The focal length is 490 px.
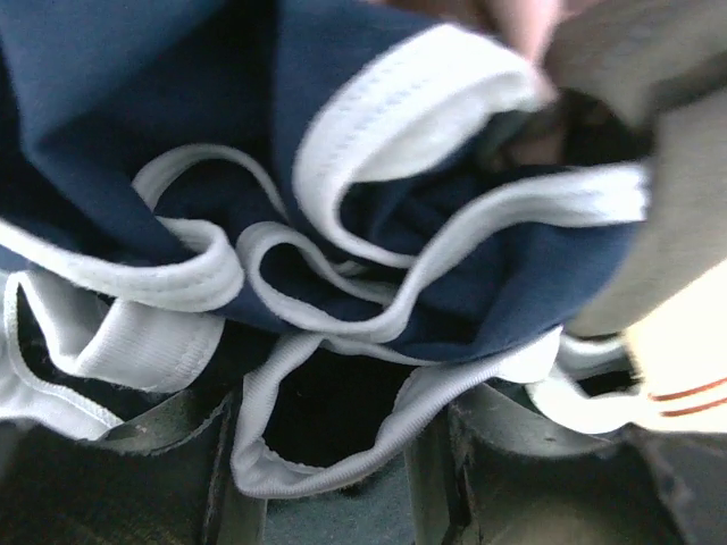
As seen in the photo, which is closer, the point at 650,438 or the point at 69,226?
the point at 650,438

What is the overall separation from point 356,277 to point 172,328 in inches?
1.43

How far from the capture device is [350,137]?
0.08m

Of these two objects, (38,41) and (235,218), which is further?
(235,218)

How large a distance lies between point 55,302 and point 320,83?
0.07 metres

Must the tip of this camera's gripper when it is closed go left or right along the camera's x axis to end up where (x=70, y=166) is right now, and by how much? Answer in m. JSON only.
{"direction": "left", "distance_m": 0.043}

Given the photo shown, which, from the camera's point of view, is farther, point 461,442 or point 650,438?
point 461,442

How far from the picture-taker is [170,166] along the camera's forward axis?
0.297 feet

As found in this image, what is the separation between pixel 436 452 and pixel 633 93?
0.07 meters

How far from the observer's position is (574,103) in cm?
9.0

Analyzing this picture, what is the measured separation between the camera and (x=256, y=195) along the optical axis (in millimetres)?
93

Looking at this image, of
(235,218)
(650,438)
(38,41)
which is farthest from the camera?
(235,218)

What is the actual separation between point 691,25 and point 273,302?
0.286 feet

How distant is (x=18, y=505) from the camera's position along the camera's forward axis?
33mm

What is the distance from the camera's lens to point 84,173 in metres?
0.08

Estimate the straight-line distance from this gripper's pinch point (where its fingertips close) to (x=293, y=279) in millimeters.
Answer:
59

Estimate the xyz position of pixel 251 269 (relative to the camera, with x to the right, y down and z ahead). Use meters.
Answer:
(-0.020, -0.001, 0.087)

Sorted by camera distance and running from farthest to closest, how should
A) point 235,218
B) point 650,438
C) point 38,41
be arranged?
point 235,218 > point 38,41 > point 650,438

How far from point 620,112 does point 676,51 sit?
0.045ft

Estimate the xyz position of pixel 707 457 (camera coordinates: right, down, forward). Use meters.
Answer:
(0.023, 0.012, 0.033)

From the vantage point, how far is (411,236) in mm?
90

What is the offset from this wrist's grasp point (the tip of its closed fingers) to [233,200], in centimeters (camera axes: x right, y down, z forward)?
(-1.7, -3.3, -5.6)

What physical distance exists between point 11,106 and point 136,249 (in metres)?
0.03

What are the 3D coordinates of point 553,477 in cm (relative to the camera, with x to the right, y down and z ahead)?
(1.7, 1.9, 4.5)

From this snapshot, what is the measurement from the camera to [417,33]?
0.07m

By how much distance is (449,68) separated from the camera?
74mm
